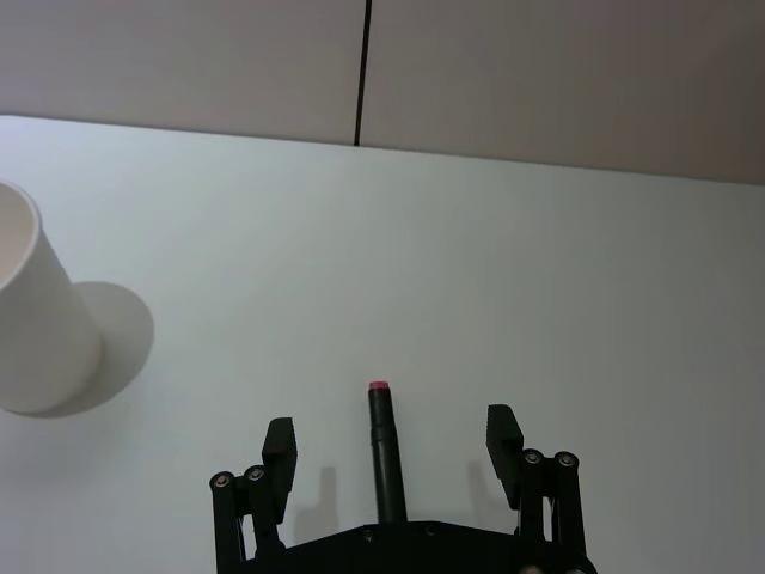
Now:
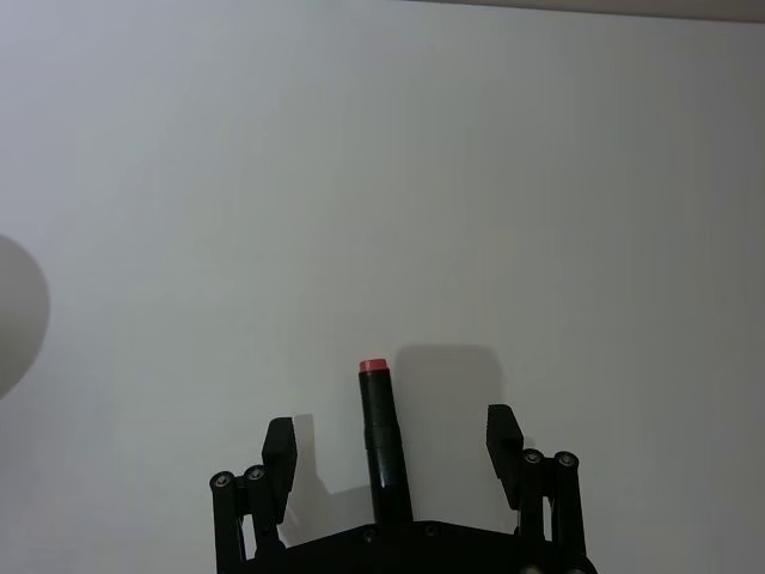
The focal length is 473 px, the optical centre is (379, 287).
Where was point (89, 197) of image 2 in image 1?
[178, 267]
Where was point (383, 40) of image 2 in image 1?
[393, 169]
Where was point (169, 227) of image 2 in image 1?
[233, 290]
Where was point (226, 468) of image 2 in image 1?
hidden
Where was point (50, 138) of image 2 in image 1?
[155, 226]
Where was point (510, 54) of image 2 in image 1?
[487, 180]
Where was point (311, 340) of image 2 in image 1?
[333, 376]
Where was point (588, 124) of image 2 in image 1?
[545, 230]
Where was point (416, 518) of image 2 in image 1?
[411, 518]
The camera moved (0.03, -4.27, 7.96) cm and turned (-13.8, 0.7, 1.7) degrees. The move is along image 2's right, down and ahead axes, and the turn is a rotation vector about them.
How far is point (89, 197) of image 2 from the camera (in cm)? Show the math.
Same point in image 1: (178, 267)
Lens distortion: small
Corrected for the turn = (178, 267) rotated by (13.8, -0.7, -1.7) degrees = (161, 155)
Disparity in x = 161 - 89 = 72 px
Pixels from centre = 161 - 379 = -218 px
Depth = (focal length * move right - pixels from centre * move ahead) / disparity = (473 * 0.03 - (-218) * 7.96) / 72 = (14.19 - (-1735.28)) / 72 = 1749.47 / 72 = 24.3 cm
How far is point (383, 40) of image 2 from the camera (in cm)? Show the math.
Same point in image 1: (393, 169)
Lens distortion: small
Corrected for the turn = (393, 169) rotated by (13.8, -0.7, -1.7) degrees = (383, 37)
Disparity in y = 37 - 40 = -3 px, too small to triangulate
Estimated depth ~ 29.9 cm
